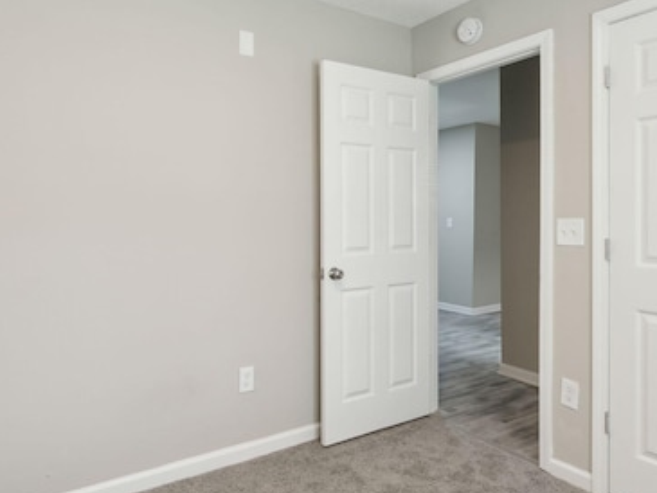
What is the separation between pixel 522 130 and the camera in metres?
3.96

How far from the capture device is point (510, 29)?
98.2 inches

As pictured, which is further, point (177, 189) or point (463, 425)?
point (463, 425)

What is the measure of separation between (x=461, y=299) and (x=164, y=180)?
16.7 feet

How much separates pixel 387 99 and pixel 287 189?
2.64ft

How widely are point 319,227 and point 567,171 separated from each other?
4.18 feet

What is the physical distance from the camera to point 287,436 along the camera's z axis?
2689mm

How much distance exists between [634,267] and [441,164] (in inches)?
197

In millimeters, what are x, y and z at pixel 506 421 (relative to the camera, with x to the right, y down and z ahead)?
(1082, 1059, 3032)

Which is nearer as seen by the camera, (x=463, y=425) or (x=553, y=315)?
(x=553, y=315)

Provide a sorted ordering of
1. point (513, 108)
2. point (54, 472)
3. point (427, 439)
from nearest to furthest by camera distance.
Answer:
point (54, 472), point (427, 439), point (513, 108)

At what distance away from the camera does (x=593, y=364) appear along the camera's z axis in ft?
7.28

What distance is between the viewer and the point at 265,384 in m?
2.63

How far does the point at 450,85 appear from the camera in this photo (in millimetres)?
4716

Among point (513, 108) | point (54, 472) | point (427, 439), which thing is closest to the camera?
point (54, 472)

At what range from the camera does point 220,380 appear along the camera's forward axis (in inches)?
97.5

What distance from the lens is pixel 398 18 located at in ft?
9.78

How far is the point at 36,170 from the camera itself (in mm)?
1974

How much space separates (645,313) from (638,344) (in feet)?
0.44

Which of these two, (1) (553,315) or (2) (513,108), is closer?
(1) (553,315)

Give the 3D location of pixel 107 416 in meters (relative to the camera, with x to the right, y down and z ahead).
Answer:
(-0.97, 0.74, 2.17)

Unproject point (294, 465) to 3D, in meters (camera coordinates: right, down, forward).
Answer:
(-0.17, 1.09, 2.49)

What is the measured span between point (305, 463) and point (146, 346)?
0.99m
